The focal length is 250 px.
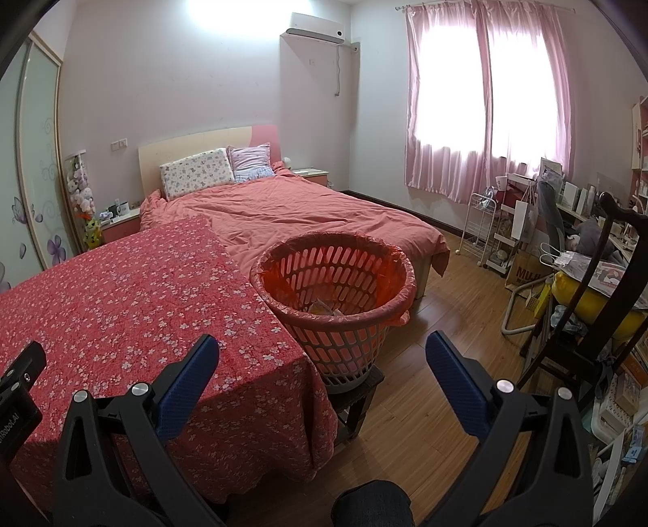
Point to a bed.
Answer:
(308,219)

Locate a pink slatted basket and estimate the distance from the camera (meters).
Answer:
(336,283), 0.566 meters

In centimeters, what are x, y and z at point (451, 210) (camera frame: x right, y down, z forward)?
(129.0, -55.1, 228.2)

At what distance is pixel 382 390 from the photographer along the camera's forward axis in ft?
2.987

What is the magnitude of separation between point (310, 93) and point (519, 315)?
3000 mm

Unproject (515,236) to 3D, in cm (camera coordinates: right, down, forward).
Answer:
(132.9, -19.3, 136.4)

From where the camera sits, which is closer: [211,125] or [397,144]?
[211,125]

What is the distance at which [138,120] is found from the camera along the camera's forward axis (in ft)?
4.982

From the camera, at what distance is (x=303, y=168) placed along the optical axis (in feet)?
9.342

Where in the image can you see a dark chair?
(587,324)

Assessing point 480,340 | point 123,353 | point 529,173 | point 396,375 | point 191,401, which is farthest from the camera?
point 529,173

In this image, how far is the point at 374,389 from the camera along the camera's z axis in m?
0.538

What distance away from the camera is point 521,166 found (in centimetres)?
147.3

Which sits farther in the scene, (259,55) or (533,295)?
(259,55)

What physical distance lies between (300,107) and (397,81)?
1.160m

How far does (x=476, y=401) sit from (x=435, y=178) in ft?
8.567

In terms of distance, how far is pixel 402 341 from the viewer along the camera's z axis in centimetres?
114.3

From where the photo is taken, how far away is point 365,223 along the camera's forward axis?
1.228 m

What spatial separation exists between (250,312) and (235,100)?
2.555 metres

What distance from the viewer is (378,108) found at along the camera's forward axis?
2532mm
